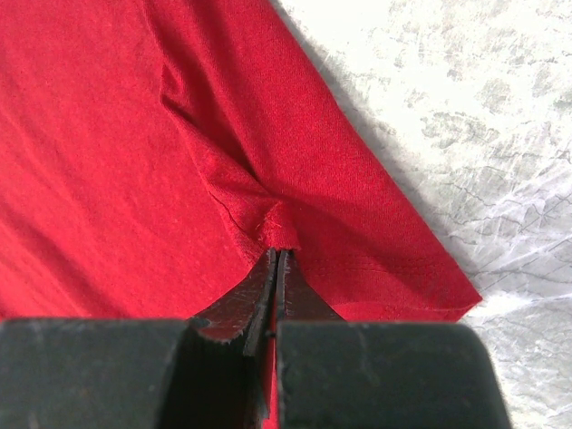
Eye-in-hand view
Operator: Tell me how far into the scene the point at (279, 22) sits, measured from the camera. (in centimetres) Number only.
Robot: 15.0
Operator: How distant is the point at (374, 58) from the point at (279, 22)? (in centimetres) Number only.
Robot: 4.4
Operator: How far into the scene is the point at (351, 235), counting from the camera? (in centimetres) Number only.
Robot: 16.6
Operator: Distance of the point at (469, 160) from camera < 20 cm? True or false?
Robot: true
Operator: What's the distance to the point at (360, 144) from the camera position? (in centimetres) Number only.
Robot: 15.4
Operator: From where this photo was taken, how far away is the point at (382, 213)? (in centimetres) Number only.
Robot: 15.8
